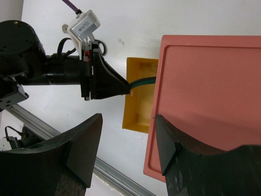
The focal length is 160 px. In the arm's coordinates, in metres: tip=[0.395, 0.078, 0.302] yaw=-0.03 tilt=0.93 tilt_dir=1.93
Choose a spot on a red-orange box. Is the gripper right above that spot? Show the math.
Red-orange box: pixel (212, 90)
Where the gripper would land: (153, 110)
Gap right in the picture ~ 0.069 m
Gap up in the picture ~ 0.025 m
Picture right, in the arm's axes = (cos(yaw), sin(yaw)) = (cos(-0.03), sin(-0.03)) = (1.000, -0.030)
Picture up, in the arm's axes = (-sin(yaw), cos(yaw)) = (0.030, 1.000)
Move = gap right * picture right + gap up * picture up = 0.069 * (1.000, -0.030) + 0.025 * (0.030, 1.000) = (0.070, 0.023) m
Target = tip + move = (0.395, 0.078) + (0.070, 0.023) = (0.465, 0.101) m
Distance to move = sqrt(0.070**2 + 0.023**2) = 0.074 m
Lined up (within 0.02 m)? 0.074 >= 0.02, so no
